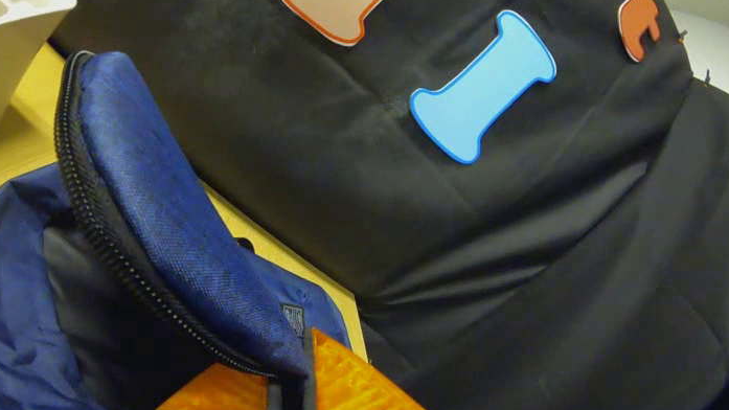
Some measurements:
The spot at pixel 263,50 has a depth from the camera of 440 millimetres.
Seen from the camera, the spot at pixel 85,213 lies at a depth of 67 millimetres.
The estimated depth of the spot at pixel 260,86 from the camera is 468 millimetres.
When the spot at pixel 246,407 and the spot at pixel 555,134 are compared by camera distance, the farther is the spot at pixel 555,134.
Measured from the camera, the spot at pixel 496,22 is 469 millimetres away.
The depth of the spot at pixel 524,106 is 553 millimetres.
